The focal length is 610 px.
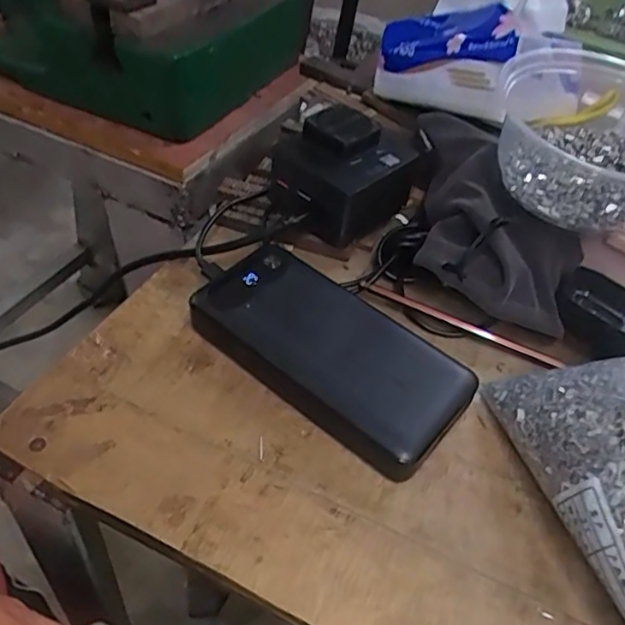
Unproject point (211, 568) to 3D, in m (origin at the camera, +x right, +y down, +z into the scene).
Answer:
(-0.044, 0.113, 0.266)

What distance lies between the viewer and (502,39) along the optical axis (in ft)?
1.347

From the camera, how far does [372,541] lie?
0.279 m

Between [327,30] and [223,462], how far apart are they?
97.35 inches

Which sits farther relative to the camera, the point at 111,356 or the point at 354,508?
the point at 111,356

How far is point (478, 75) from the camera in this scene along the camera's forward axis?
43.2 cm

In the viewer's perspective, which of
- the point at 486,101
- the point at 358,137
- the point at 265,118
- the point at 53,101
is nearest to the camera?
the point at 358,137

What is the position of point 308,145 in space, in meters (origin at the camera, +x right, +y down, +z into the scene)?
(-0.003, -0.110, 0.400)

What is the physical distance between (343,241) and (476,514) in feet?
0.650

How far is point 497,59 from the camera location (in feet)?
1.373

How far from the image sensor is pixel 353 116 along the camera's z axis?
394 mm

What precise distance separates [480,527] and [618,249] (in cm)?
20.0

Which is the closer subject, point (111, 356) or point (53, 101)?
point (111, 356)

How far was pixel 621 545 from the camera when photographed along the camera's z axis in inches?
9.52

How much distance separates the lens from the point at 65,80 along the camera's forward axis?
0.571 meters

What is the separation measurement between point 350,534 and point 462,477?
0.068m

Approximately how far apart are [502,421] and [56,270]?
118.0 cm

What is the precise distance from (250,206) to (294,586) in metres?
0.261

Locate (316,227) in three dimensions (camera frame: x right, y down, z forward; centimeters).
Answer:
(0.3, -5.8, 41.3)

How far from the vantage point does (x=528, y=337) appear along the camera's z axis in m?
0.361

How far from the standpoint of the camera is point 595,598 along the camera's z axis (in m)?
0.270

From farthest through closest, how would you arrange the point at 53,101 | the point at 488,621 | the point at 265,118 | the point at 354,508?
the point at 265,118, the point at 53,101, the point at 354,508, the point at 488,621

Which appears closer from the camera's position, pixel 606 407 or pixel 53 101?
pixel 606 407
